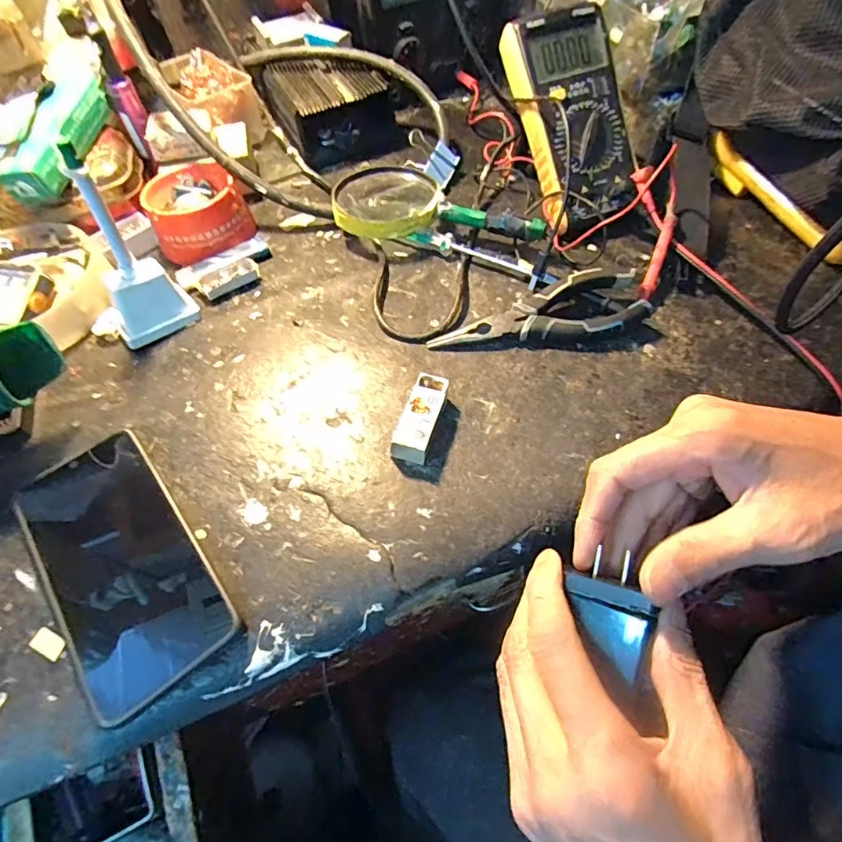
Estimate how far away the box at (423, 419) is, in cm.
32.0
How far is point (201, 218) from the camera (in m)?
0.418
